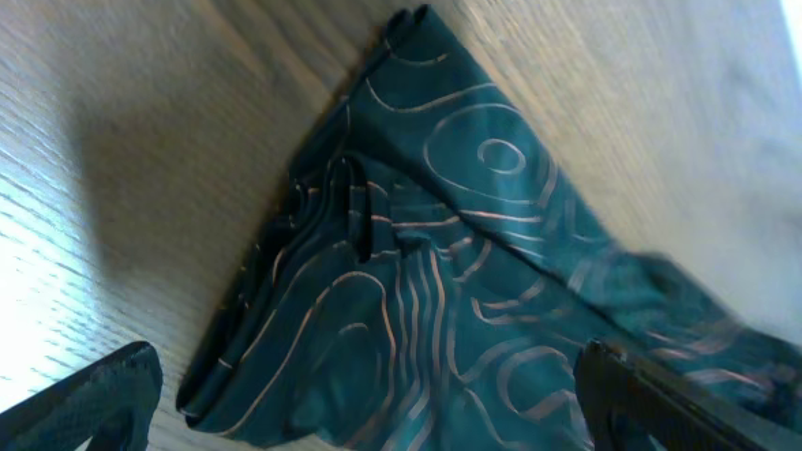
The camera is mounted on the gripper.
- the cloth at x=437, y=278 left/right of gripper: Right.
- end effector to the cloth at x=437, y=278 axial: 4.3 in.
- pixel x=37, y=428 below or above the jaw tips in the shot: Below.
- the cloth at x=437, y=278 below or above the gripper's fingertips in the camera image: Above.
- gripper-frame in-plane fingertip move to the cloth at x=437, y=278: Right by 1.3 in, down by 2.2 in.
